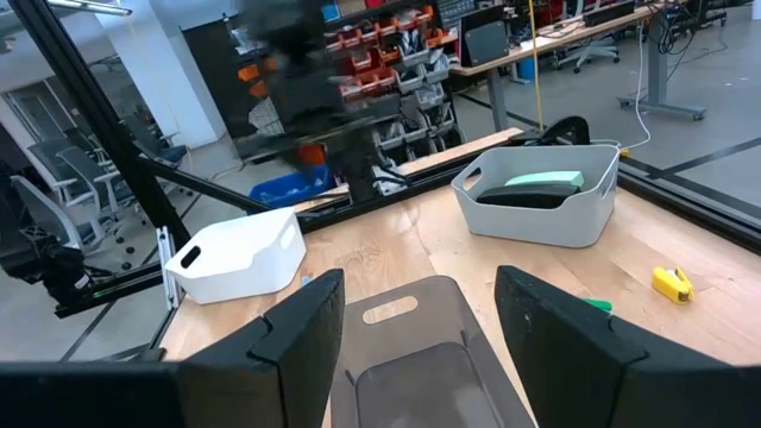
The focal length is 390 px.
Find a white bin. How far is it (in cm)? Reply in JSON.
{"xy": [239, 260], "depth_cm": 60.9}
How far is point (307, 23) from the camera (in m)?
0.369
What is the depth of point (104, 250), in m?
3.435
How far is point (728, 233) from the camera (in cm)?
41.7
